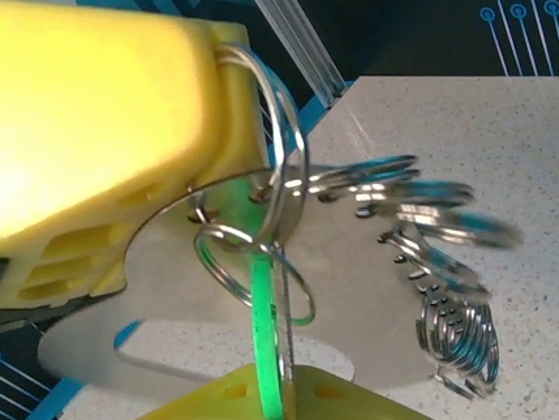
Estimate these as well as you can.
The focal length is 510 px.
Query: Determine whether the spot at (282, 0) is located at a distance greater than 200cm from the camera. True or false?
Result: False.
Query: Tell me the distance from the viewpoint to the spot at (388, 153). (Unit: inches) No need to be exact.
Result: Maybe 25in.
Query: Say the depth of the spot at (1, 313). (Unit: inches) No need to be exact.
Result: It's 3in away.
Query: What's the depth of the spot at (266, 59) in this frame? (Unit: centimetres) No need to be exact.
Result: Somewhere near 81cm.
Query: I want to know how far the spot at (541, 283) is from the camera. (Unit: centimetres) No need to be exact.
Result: That's 41cm.
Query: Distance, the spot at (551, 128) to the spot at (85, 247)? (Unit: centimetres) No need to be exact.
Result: About 55cm apart.
